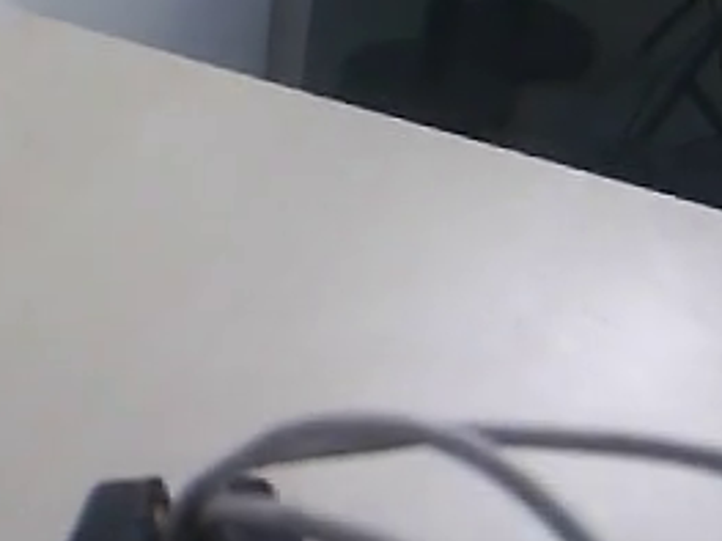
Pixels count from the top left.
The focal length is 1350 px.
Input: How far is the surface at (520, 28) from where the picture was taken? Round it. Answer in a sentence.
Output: It's roughly 272 centimeters from the lens.
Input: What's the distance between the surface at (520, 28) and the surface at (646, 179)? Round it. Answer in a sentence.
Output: I'd say 56 centimeters.
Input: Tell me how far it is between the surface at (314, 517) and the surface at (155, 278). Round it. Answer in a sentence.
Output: I'd say 19 centimeters.
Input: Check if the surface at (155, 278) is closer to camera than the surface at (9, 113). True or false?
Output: true
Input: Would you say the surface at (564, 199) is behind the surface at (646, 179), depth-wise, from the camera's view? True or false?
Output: false
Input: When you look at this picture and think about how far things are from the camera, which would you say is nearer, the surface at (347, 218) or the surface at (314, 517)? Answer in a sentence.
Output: It's the surface at (314, 517).
